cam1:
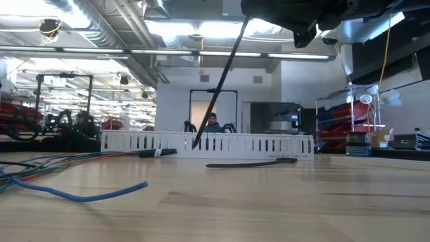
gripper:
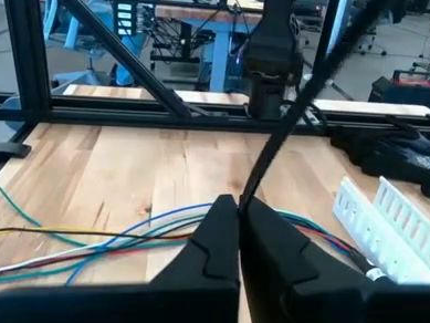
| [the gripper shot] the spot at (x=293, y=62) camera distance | 20.9 inches |
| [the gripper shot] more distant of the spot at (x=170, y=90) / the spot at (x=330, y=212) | The spot at (x=170, y=90) |
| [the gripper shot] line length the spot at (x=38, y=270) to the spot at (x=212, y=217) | 10.7 inches |
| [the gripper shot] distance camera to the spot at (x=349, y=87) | 136.9 inches |
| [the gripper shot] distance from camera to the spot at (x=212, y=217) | 3.5 inches |
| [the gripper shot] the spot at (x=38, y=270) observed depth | 11.8 inches |
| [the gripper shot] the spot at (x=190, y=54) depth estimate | 123.7 inches |
